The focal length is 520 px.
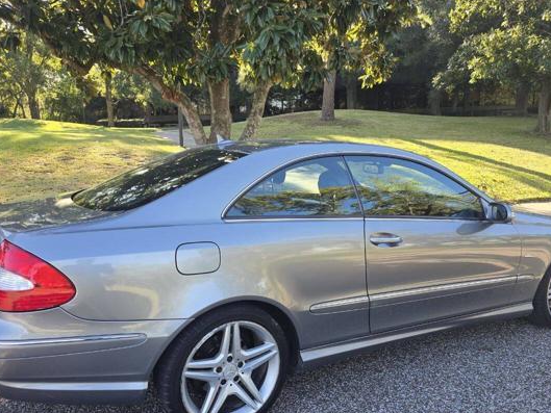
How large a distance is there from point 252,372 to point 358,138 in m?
16.6

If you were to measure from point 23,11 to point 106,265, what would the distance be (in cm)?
417

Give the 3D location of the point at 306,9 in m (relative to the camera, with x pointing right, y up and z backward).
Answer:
(0.29, 1.80, -4.74)

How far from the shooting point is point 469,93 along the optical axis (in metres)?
43.4

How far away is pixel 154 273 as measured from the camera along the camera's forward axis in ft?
8.04

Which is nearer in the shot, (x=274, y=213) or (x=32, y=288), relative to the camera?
(x=32, y=288)

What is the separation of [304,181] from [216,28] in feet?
12.6

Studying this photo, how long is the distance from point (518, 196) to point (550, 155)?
269 inches

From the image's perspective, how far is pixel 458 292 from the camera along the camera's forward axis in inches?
137

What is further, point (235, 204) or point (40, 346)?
point (235, 204)

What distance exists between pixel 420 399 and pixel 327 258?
3.56 ft

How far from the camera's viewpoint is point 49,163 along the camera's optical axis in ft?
39.4

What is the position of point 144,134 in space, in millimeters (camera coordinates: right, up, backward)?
(-5227, 2860, -20642)

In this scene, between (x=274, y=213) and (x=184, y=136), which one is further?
(x=184, y=136)

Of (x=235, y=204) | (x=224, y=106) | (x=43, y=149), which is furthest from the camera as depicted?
(x=43, y=149)

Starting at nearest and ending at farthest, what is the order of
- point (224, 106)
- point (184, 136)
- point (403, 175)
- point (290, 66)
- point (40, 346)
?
point (40, 346)
point (403, 175)
point (290, 66)
point (224, 106)
point (184, 136)

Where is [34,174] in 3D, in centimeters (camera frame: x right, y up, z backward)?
(-502, 67, -1081)

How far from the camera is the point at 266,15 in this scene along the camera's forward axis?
173 inches

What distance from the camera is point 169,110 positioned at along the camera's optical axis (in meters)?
49.4

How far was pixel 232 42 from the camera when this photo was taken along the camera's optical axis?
5848mm

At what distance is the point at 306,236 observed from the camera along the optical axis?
2879mm

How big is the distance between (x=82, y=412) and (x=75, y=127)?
2346 centimetres

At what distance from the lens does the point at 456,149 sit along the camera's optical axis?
16645mm
